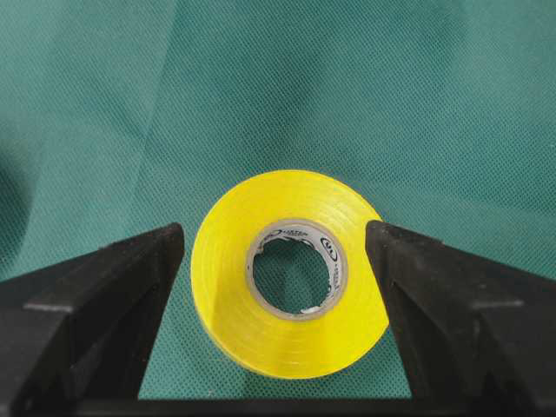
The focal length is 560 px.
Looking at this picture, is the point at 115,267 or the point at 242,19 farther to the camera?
the point at 242,19

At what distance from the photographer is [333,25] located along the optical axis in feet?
0.832

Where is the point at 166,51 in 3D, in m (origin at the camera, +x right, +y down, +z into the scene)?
(-0.046, -0.070, 0.238)

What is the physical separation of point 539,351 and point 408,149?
169 millimetres

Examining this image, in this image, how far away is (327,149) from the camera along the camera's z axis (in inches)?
9.20

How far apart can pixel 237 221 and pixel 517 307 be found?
0.121 m

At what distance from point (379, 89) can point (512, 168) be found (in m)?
0.067

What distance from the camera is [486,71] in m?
0.256

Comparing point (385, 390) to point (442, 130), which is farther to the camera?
point (442, 130)

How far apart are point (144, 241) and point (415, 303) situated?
0.064 metres

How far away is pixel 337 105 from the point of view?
24.1cm

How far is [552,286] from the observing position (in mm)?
95

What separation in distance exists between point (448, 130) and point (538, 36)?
73mm

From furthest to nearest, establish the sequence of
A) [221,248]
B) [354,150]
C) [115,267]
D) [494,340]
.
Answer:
1. [354,150]
2. [221,248]
3. [115,267]
4. [494,340]

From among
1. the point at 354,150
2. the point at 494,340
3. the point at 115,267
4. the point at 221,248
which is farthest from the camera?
the point at 354,150

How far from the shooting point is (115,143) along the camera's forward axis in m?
0.223

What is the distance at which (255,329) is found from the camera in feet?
0.616

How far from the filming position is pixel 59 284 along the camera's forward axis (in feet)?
0.328

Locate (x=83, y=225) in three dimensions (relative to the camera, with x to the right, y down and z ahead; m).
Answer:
(-0.071, 0.003, 0.211)

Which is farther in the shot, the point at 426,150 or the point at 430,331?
the point at 426,150

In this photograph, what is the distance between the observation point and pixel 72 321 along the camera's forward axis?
0.089 metres

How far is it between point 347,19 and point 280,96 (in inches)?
2.07

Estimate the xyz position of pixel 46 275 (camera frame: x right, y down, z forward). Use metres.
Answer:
(-0.042, 0.011, 0.105)
